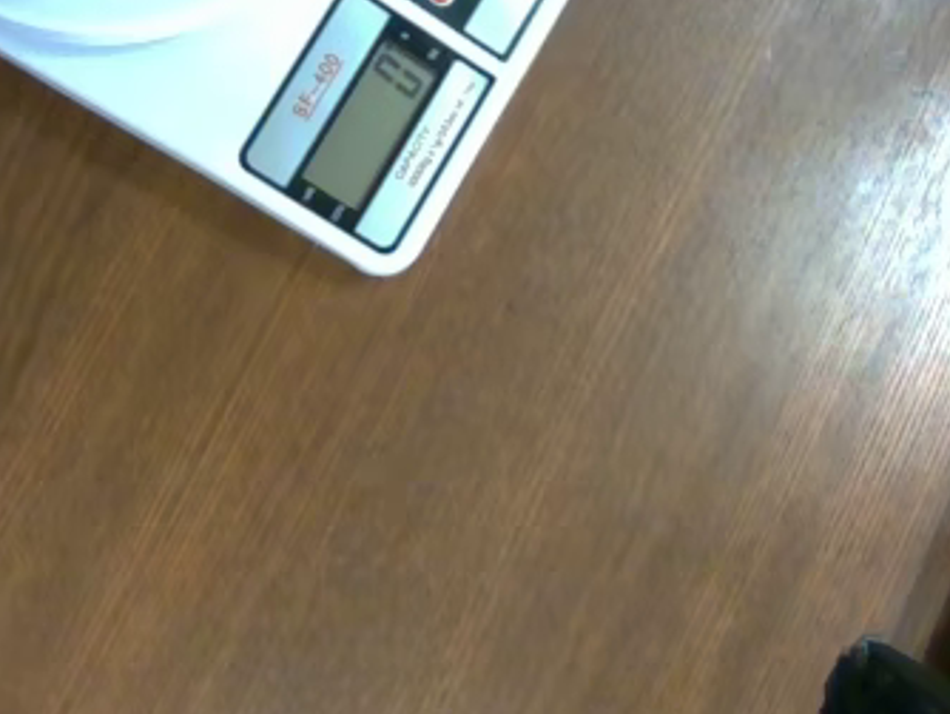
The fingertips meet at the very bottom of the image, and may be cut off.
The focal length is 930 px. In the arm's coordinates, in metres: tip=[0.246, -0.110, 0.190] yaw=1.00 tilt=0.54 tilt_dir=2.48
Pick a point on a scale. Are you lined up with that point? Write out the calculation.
Scale: pixel (283, 1)
Spot straight below the gripper: (370, 515)
Error right in the image ≈ -0.029 m
Error up in the image ≈ 0.157 m
Image right, in the arm's axes = (cos(yaw), sin(yaw)) = (cos(1.00), sin(1.00)) = (0.540, 0.841)
Image up, in the arm's axes = (-sin(yaw), cos(yaw)) = (-0.841, 0.540)
Move = error right × image right + error up × image up = -0.029 × (0.540, 0.841) + 0.157 × (-0.841, 0.540) = (-0.148, 0.060) m
New position = tip + move = (0.246, -0.110) + (-0.148, 0.060) = (0.098, -0.050) m
Length of the move = √((-0.148)² + 0.060²) = 0.160 m
Lined up (within 0.02 m)? 0.160 ≥ 0.02, so no
